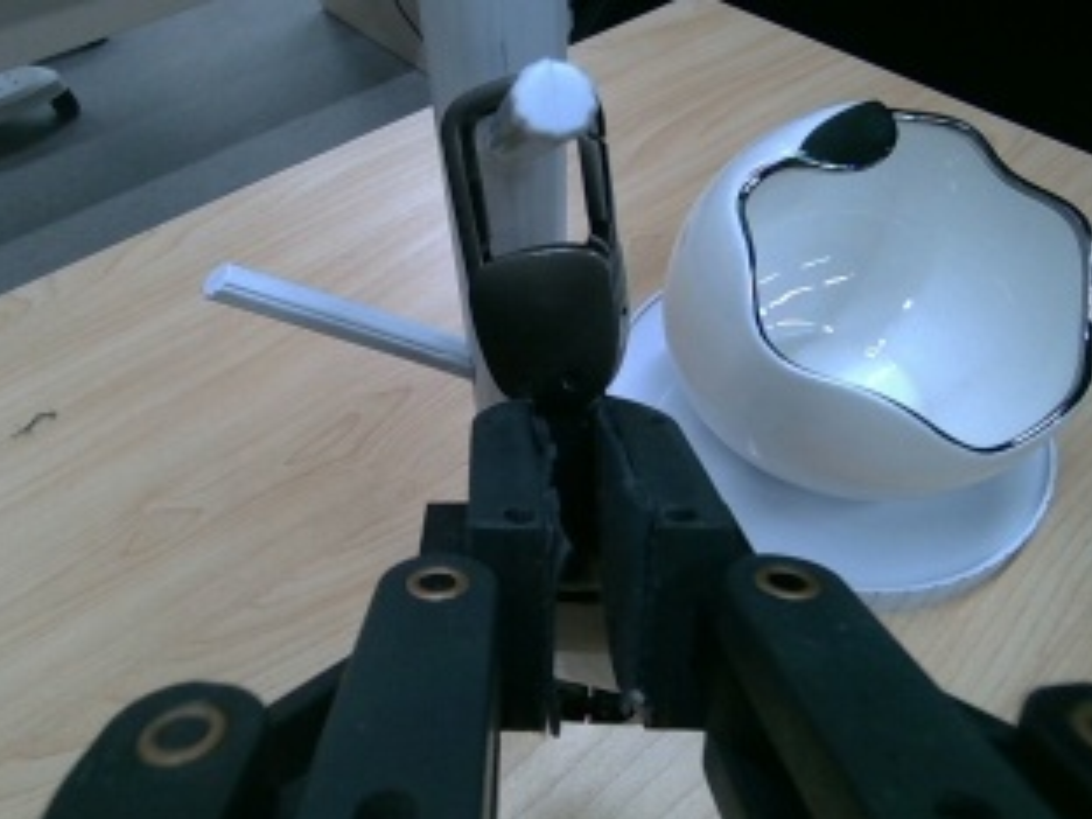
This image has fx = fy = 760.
(1) Width of the white bowl please. I need it in millimetres. Roughly is fine. Digits only.
Solution: 123
(2) At what distance from the camera does the white bowl appear (millimetres)? Roughly is fine. Digits only.
Solution: 292
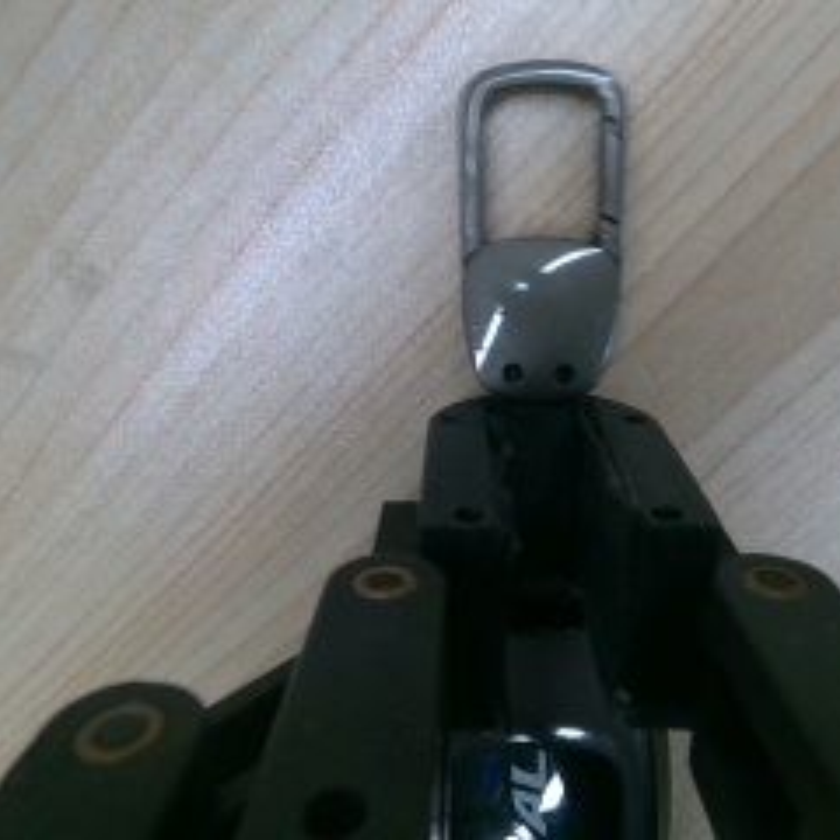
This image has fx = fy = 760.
(3) Width of the metal snap-hook clip please. I need it in millimetres. Roughly is fine. Digits only.
Solution: 21
(4) At what distance from the camera does the metal snap-hook clip appear (millimetres)? Roughly is fine. Digits only.
Solution: 86
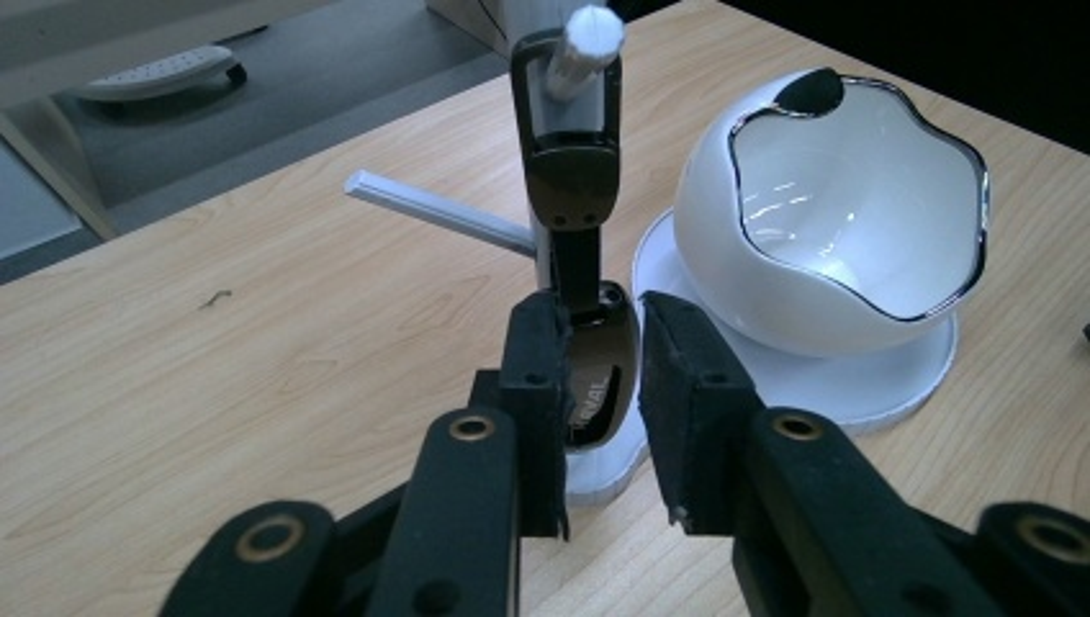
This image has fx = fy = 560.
(5) At what distance from the camera does the white bowl appear (millimetres)? Roughly is fine. Digits only.
Solution: 297
